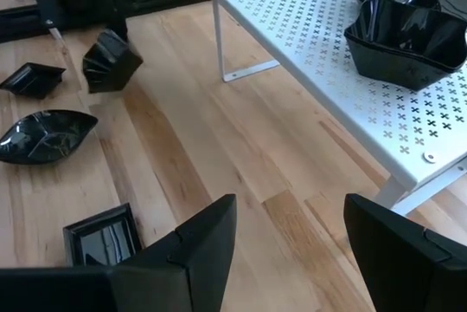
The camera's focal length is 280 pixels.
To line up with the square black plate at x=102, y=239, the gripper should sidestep left.
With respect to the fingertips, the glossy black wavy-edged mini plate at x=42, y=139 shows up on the left side of the frame.
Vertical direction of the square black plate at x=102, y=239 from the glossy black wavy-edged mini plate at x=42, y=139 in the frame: down
